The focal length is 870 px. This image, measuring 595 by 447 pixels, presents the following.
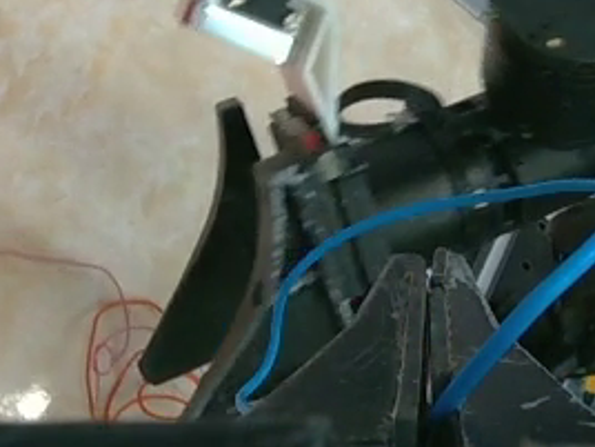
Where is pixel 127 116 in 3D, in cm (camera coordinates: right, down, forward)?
(-9.7, -6.2, 51.9)

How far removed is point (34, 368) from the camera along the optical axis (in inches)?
17.36

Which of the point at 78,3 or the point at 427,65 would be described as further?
the point at 427,65

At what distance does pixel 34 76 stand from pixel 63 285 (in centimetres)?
12.4

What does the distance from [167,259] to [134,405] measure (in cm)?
8.2

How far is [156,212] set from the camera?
1.646 ft

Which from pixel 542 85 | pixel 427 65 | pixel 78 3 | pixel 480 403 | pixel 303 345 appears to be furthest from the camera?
pixel 427 65

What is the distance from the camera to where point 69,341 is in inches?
17.83

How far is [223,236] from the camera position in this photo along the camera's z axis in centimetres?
37.5

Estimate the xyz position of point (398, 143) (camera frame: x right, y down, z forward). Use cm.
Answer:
(3.7, -2.9, 31.5)

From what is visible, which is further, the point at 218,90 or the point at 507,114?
the point at 218,90

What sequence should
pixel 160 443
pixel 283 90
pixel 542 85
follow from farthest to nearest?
pixel 283 90
pixel 542 85
pixel 160 443

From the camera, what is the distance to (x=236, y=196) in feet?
1.217

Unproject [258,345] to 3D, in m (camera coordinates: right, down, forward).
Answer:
(-0.012, 0.039, 0.289)

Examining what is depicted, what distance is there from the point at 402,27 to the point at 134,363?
1.088 ft

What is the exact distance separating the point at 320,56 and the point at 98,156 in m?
0.231

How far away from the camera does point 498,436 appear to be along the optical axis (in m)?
0.075

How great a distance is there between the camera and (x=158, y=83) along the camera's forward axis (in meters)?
0.536

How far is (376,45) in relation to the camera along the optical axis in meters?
0.631

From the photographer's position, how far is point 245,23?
0.951 feet

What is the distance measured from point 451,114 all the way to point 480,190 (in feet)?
0.113

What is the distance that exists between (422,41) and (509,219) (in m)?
0.363

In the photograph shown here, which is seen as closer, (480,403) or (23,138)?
(480,403)
